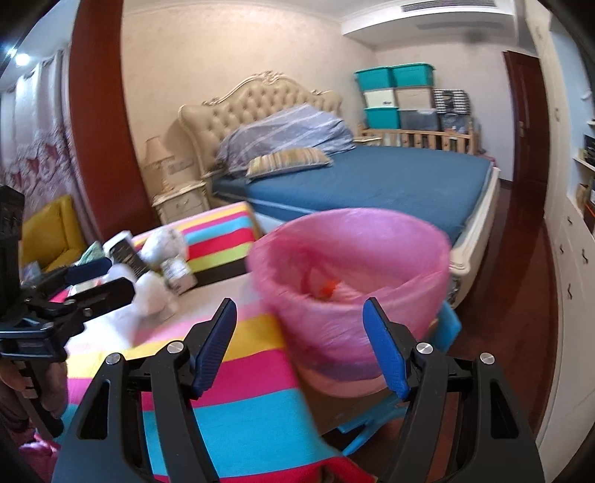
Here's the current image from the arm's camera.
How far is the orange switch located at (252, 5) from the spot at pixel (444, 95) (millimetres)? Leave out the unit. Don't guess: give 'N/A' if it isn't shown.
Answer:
N/A
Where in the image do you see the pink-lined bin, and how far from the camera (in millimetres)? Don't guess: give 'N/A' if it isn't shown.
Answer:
(349, 275), 393 millimeters
